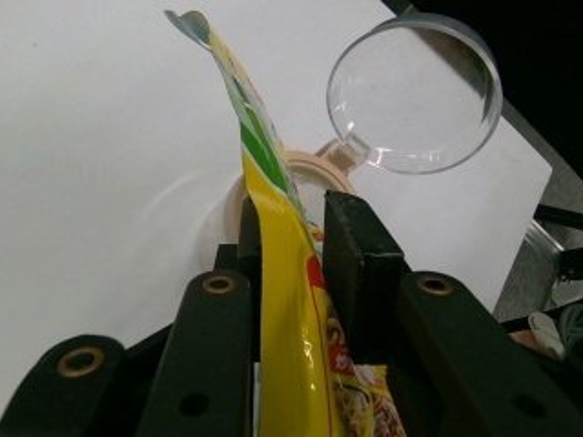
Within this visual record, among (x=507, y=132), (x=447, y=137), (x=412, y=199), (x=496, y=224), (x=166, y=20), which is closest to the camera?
(x=447, y=137)

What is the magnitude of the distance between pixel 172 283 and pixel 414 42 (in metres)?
0.204

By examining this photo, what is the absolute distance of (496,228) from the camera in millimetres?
405

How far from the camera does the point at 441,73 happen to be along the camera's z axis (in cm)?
18.6

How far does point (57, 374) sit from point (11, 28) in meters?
0.312

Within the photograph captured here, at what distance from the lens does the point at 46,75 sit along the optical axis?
0.878 feet

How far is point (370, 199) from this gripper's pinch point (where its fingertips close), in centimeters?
25.2

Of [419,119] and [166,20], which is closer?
[419,119]

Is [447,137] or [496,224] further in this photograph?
[496,224]

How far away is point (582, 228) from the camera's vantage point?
4.324 feet

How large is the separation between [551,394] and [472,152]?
0.161m

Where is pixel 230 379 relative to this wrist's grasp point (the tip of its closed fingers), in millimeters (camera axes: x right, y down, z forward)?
(-10, 20, -60)

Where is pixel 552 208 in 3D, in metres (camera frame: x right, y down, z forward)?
(0.874, -0.033, 1.388)

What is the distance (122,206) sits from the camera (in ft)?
0.875

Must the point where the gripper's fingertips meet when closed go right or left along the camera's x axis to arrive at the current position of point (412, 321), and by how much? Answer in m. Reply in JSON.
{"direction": "right", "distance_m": 0.019}

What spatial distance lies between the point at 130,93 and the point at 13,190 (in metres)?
0.107

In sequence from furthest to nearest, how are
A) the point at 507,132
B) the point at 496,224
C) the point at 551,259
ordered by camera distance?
the point at 551,259, the point at 507,132, the point at 496,224

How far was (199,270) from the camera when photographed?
0.277 meters

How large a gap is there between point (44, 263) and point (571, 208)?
5.671 ft

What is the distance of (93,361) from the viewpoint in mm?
58

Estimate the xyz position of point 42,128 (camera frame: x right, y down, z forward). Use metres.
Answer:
(-0.171, -0.062, 0.258)

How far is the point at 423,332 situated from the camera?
65mm

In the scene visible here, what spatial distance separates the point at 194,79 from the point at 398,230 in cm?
21.6

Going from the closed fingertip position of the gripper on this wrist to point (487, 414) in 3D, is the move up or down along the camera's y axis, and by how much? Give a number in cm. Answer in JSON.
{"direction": "down", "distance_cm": 2.1}

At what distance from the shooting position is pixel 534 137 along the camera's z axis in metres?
1.375

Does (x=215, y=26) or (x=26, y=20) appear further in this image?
(x=215, y=26)

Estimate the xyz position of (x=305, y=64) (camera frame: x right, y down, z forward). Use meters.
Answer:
(0.012, -0.141, 0.364)
